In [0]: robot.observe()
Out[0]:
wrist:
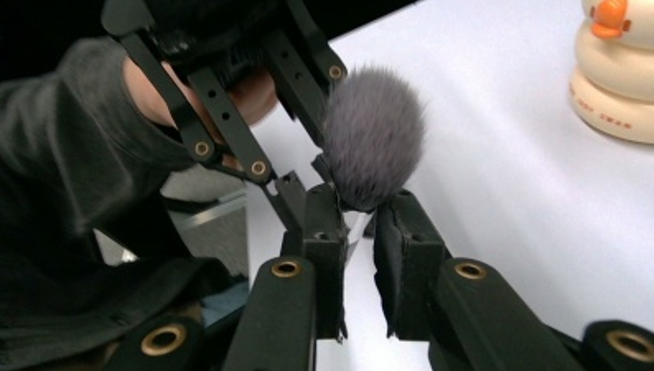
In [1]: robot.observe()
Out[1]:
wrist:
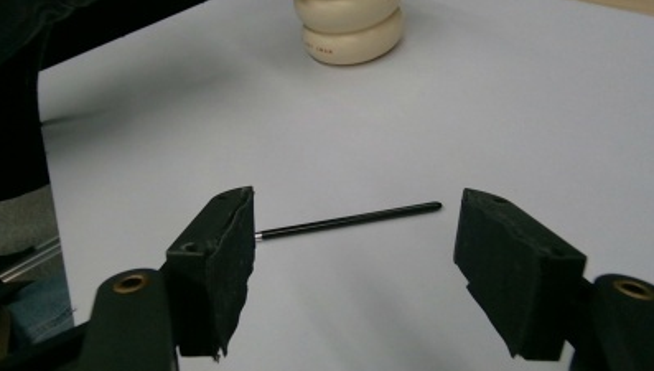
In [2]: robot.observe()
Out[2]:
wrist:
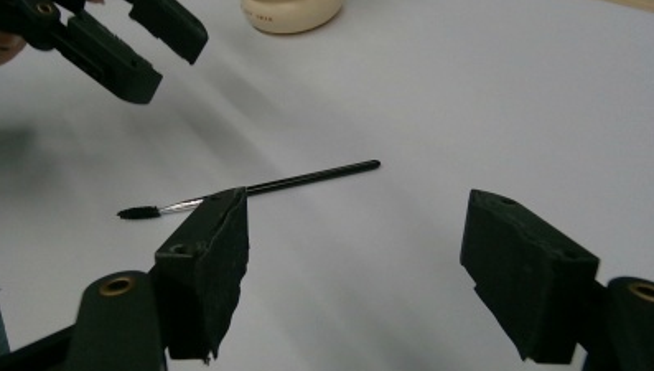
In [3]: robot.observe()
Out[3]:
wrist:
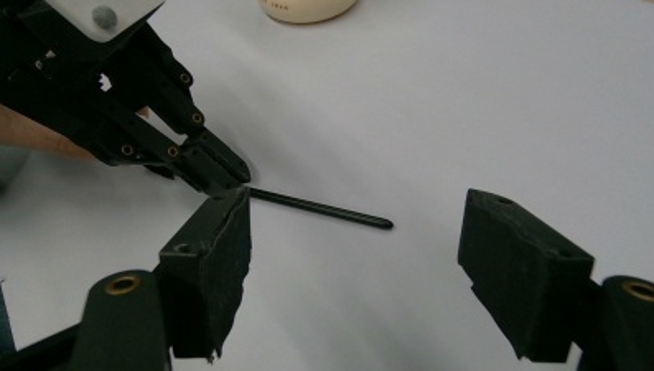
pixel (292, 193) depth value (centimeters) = 21.9
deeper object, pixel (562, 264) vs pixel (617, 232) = pixel (617, 232)
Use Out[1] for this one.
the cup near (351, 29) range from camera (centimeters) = 31.4
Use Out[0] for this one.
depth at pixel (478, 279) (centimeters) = 6.6
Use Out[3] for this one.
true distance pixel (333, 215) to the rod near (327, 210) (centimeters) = 0.5
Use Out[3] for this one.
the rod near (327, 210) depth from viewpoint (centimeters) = 20.7
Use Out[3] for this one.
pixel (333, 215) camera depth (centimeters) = 20.6
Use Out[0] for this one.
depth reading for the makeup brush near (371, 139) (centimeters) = 8.3
